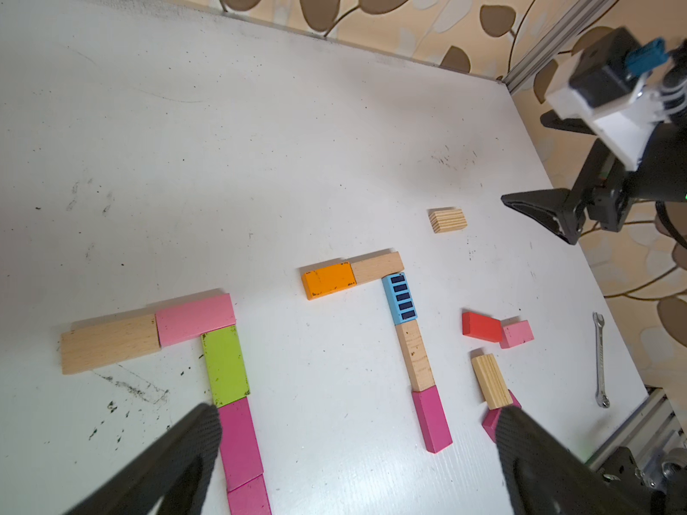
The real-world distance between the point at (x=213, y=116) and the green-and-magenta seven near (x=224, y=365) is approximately 26.8 cm.
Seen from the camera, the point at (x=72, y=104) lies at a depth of 29.9 cm.
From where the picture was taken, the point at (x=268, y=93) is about 39.6 cm away.
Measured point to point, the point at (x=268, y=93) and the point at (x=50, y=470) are 40.6 cm apart.
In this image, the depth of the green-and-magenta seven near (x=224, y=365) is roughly 26.1 cm.
